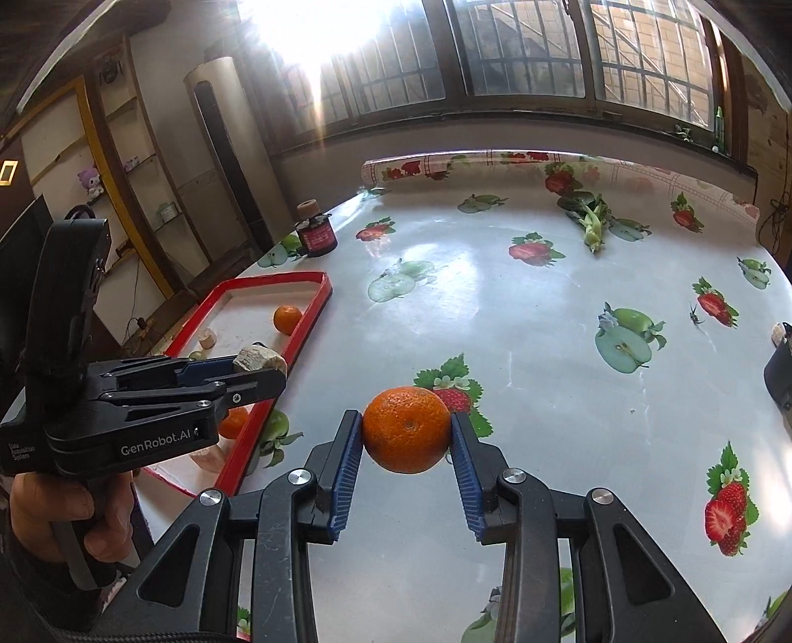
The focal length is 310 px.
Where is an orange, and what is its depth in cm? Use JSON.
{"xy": [405, 423], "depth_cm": 10.9}
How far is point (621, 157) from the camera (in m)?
0.799
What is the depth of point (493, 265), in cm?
35.4
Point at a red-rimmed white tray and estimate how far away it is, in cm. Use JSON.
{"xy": [240, 306], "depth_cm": 40.6}
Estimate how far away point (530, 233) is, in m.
0.395
